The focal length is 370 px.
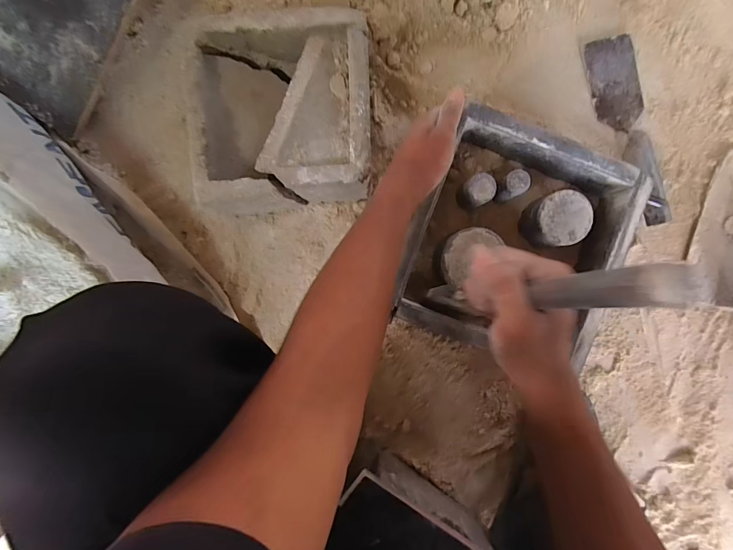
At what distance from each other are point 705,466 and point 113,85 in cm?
101.1

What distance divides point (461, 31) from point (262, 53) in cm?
26.0

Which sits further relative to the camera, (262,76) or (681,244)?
(681,244)

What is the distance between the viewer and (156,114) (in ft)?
1.729

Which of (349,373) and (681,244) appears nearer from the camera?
(349,373)

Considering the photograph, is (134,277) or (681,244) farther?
(681,244)

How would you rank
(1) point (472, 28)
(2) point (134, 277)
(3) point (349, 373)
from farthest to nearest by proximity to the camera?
(1) point (472, 28), (2) point (134, 277), (3) point (349, 373)

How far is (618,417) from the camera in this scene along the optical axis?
1.745 feet

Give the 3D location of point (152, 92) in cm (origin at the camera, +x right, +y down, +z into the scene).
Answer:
(-28.9, -24.6, 52.0)

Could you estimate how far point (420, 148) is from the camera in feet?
1.185

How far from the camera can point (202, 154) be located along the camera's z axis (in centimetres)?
42.1

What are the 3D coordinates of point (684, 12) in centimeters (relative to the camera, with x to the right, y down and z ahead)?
(43.3, -35.5, 50.1)

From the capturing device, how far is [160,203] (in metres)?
0.519

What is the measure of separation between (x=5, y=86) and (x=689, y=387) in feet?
3.271

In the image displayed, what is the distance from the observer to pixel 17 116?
1.497ft

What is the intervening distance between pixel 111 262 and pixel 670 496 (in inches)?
32.95

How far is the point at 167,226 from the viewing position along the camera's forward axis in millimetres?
515

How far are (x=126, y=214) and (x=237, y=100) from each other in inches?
8.75

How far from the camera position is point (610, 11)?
50.6 cm

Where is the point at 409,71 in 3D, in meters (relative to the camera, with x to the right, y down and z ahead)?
(0.058, -0.273, 0.505)

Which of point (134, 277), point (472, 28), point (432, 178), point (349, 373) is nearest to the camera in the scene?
point (349, 373)

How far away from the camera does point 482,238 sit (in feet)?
1.316

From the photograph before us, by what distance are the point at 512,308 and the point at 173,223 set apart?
18.34 inches
